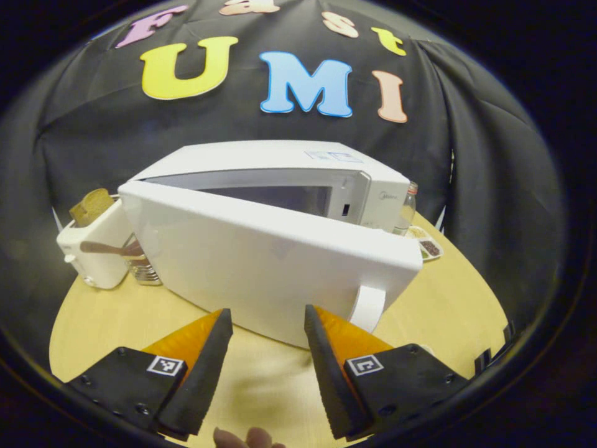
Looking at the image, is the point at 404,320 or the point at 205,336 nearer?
the point at 205,336

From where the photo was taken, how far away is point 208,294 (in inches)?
9.69

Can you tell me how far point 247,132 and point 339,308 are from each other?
2.196 feet

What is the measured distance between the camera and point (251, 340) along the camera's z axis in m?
0.28

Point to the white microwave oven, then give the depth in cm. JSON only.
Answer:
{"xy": [274, 180], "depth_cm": 25.1}

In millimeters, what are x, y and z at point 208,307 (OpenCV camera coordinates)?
(-147, 161, 281)

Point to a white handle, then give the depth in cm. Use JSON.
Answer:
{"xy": [367, 308], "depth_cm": 13.0}

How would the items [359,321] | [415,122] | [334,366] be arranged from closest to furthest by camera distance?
1. [334,366]
2. [359,321]
3. [415,122]

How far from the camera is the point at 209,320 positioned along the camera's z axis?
0.11 meters

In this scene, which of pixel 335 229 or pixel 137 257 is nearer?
pixel 335 229

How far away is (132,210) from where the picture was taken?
197mm

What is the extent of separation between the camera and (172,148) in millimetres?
525

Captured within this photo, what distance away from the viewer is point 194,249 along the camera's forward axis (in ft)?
0.62

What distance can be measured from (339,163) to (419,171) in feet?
2.70

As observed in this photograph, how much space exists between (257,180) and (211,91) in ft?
1.77

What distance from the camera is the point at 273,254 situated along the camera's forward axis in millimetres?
152

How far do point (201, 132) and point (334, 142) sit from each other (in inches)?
19.74

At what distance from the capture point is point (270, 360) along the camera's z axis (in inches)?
9.67

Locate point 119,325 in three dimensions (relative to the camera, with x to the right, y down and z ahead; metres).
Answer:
(-0.334, 0.226, 0.212)
